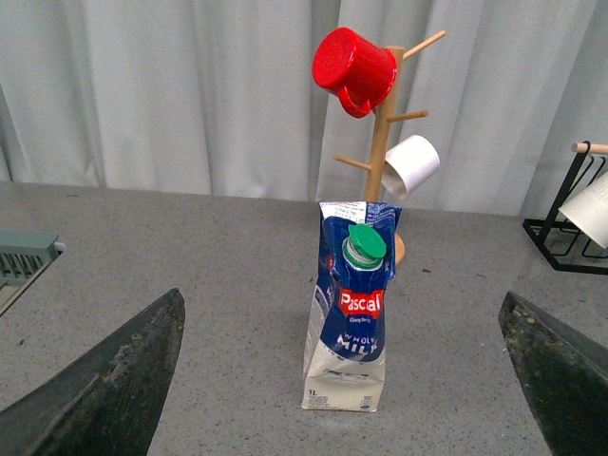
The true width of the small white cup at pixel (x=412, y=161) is 6.2 cm.
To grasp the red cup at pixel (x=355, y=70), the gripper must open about 9.3 cm.
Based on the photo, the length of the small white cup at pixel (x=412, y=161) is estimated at 8.9 cm.
